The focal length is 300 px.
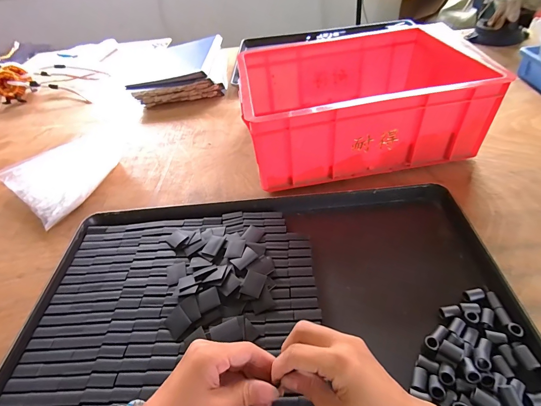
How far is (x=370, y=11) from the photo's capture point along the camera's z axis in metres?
2.33

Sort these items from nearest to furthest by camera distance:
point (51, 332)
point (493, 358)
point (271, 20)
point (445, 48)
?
point (493, 358)
point (51, 332)
point (445, 48)
point (271, 20)

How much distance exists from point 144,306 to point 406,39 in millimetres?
699

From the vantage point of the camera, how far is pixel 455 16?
1.83m

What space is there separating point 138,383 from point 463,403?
329 millimetres

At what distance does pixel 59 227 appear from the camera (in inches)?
21.37

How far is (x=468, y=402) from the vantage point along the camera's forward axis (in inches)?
11.25

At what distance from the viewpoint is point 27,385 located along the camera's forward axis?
34.4cm

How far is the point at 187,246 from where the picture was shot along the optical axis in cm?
45.1

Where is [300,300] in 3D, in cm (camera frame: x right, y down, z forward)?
(3.7, 12.1, 37.7)

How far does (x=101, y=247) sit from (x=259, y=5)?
256.6 cm

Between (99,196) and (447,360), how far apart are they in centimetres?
60.6

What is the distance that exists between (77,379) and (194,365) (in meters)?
0.18

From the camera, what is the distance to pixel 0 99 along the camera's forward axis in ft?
3.06

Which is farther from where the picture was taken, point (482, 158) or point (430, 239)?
point (482, 158)

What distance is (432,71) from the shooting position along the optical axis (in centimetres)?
63.2

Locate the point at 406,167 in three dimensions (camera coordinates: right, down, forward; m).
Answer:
(0.238, -0.062, 0.529)

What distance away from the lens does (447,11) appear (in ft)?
6.16

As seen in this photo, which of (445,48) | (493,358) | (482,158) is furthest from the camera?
(445,48)

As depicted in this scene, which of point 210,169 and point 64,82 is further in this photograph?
point 64,82

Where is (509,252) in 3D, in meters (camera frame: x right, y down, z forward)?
(0.323, 0.067, 0.407)

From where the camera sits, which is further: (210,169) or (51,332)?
(210,169)

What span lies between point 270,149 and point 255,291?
22.0 cm
